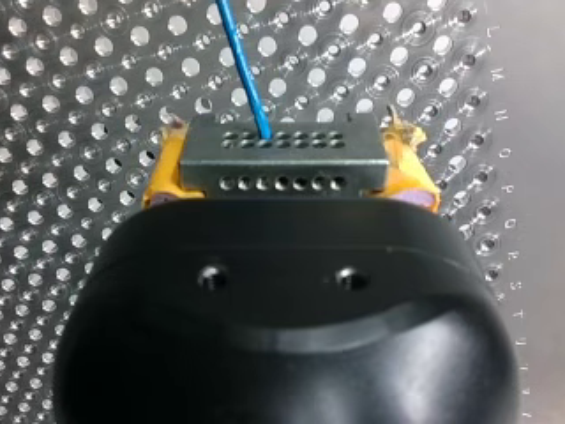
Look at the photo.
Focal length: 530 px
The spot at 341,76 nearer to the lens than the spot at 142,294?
No
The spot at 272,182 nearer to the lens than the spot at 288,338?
No
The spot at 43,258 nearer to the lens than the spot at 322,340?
No
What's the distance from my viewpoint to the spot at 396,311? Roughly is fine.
0.07 metres
